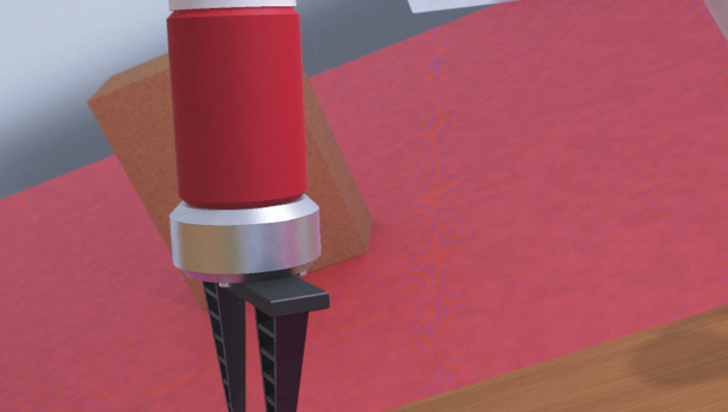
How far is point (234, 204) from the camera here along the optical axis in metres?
0.365

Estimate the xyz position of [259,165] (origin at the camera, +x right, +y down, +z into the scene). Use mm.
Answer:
(-38, -15, 364)

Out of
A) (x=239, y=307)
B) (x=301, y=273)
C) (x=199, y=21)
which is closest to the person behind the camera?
(x=199, y=21)

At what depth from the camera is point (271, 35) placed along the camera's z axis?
0.359m

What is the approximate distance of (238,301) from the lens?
0.417m

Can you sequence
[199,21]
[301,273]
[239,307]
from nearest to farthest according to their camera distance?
[199,21], [301,273], [239,307]

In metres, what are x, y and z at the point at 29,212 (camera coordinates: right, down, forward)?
(-1.710, 0.033, 5.165)

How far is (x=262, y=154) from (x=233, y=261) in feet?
0.130

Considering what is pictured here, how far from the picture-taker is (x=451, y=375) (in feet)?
7.477

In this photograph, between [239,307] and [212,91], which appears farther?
[239,307]

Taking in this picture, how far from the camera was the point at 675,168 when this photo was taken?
2722 mm

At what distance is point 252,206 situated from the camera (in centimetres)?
36.7

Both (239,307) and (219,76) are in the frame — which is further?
(239,307)

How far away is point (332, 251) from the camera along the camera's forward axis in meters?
3.051

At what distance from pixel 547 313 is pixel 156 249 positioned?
194.6cm

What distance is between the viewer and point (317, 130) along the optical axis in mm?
2961

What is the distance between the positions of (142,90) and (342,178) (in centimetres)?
64.4

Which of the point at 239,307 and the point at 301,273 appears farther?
the point at 239,307

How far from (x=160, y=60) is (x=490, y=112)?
128.2cm

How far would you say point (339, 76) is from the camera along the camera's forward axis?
503.8 cm

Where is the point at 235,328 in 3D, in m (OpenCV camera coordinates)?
(-0.053, 0.051, 0.418)

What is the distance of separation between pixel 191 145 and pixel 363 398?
203.3 centimetres

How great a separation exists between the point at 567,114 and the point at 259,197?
3107mm
